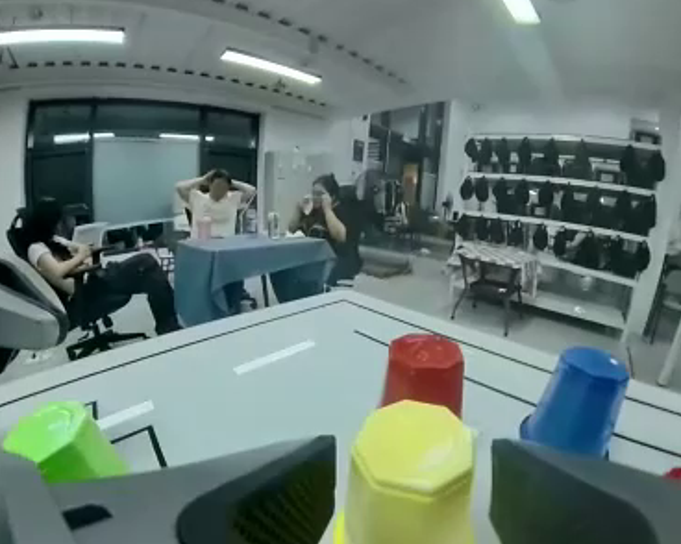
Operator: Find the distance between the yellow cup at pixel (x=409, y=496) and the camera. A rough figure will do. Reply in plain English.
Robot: Approximately 7 cm.
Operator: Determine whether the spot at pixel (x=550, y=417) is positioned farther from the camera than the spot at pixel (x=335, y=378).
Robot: Nope.
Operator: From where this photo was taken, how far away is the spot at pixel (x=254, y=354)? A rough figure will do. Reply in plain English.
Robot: Approximately 31 cm.
